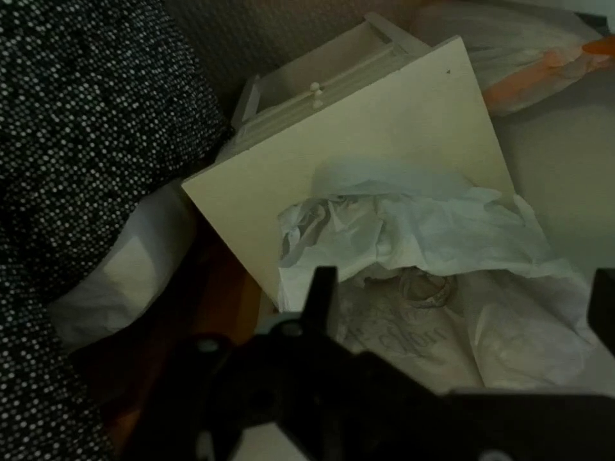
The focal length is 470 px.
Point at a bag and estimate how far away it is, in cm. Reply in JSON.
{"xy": [462, 298], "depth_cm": 53.7}
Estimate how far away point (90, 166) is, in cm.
55.3
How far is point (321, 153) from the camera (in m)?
0.614
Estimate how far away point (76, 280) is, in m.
0.588
